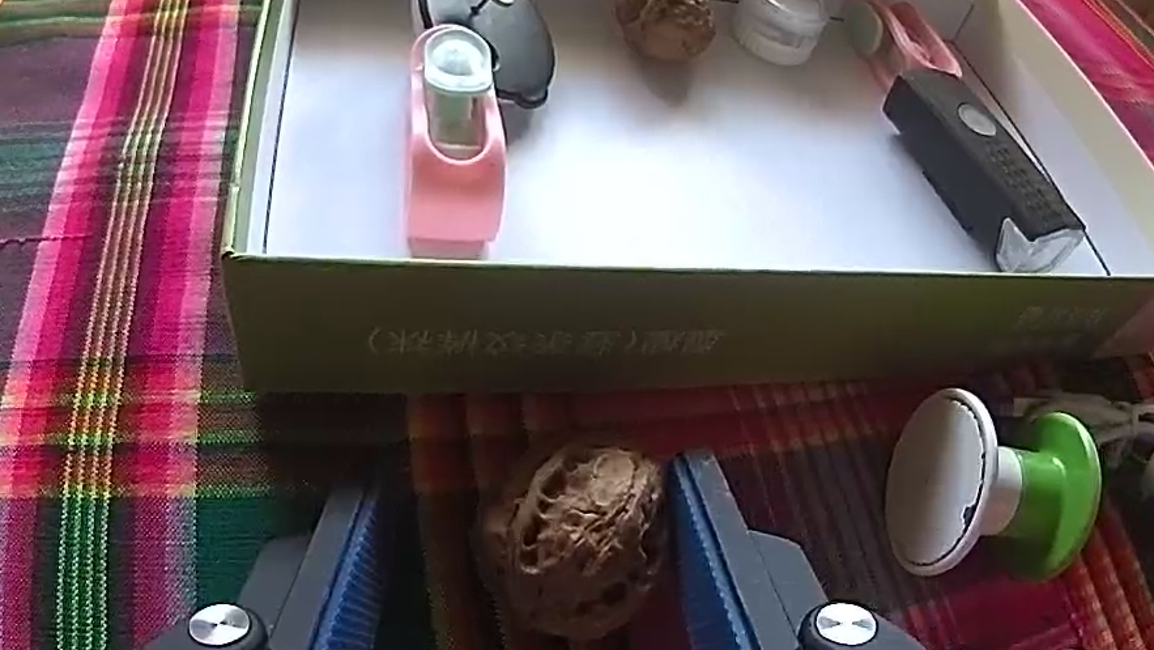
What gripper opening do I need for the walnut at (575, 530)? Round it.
About 0.03 meters
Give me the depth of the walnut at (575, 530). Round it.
About 0.11 meters
